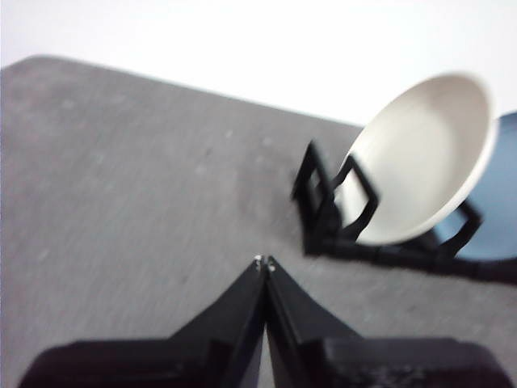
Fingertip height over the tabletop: 15 centimeters.
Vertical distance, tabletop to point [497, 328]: 0 centimeters.
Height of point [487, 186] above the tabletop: 9 centimeters.
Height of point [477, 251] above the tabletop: 4 centimeters.
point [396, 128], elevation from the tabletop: 11 centimeters.
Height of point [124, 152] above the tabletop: 0 centimeters.
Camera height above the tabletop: 24 centimeters.
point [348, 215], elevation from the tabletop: 2 centimeters.
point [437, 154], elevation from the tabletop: 12 centimeters.
